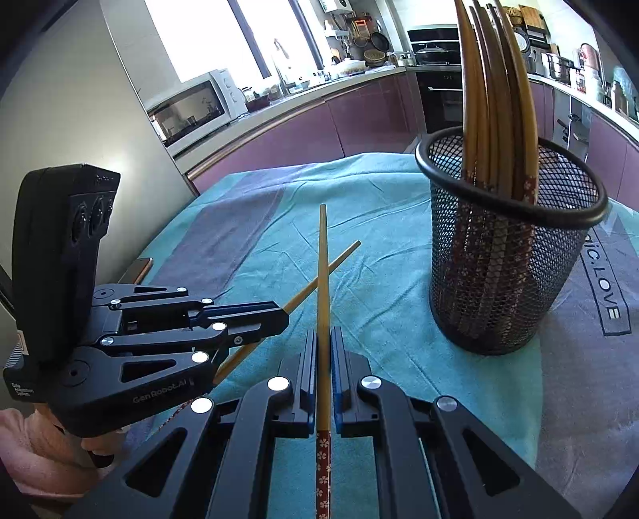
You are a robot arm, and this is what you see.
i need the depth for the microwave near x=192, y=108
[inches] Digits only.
24.7
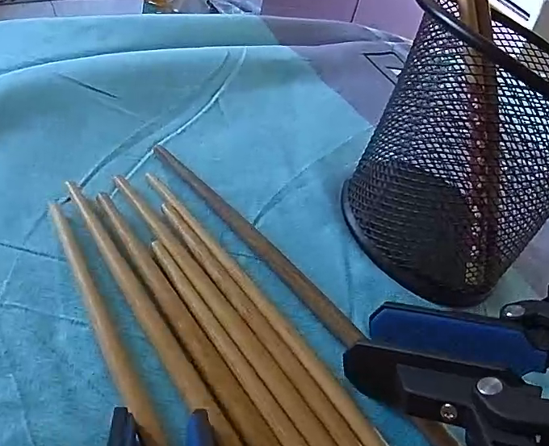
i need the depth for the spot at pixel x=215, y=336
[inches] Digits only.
5.6
